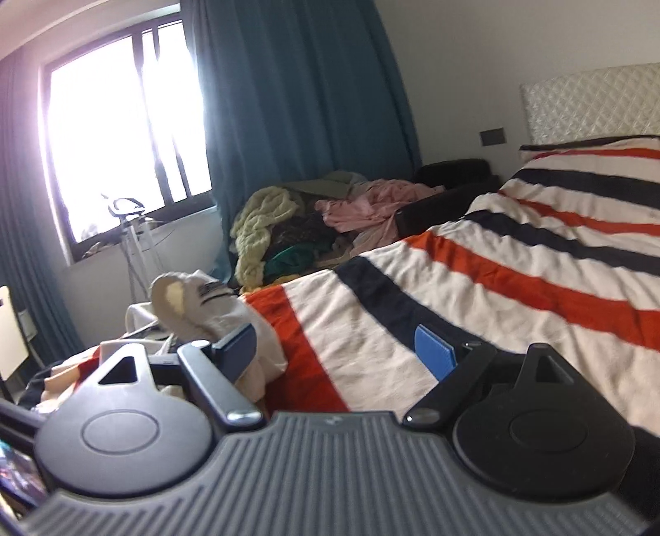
Note to self: check how much farther the spot at pixel x=279, y=201 is from the camera than the spot at pixel x=406, y=220. [feet] -> 0.9
Which has the larger depth value, the spot at pixel x=192, y=121 or the spot at pixel x=513, y=172? -> spot at pixel x=192, y=121
Tell me if the spot at pixel x=430, y=245 is farther away than the spot at pixel x=179, y=59. -> no
I'd like the distance from the camera to the spot at pixel x=460, y=8. [feet] -> 4.0
In the actual world, the spot at pixel x=179, y=59 is how far from the spot at pixel x=279, y=201, in feet? -> 4.3
